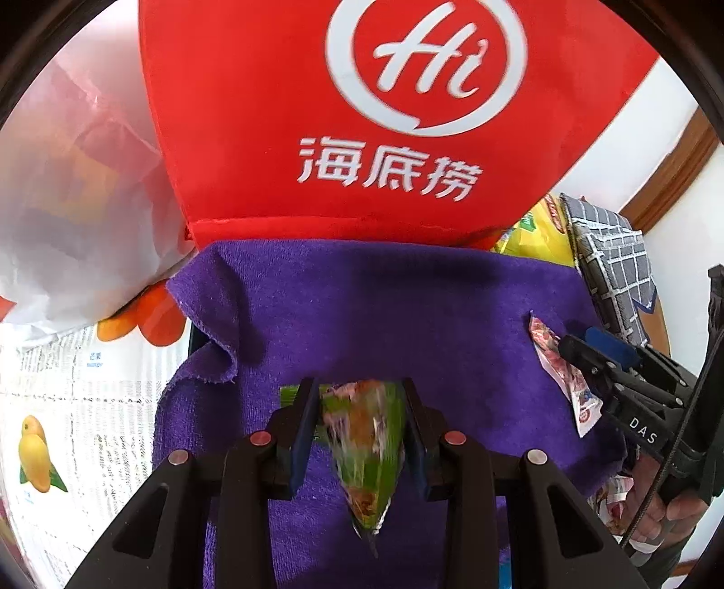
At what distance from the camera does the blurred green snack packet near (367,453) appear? ~8.5 cm
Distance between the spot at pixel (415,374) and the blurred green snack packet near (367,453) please ~9.4 cm
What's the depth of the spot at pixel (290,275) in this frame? ~16.7 cm
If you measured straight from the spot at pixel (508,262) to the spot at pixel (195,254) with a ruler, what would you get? ~24.1 cm
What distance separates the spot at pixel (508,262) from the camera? ~19.5 cm
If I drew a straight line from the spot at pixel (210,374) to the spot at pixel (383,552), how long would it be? ~13.9 cm
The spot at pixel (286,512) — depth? ~11.9 cm
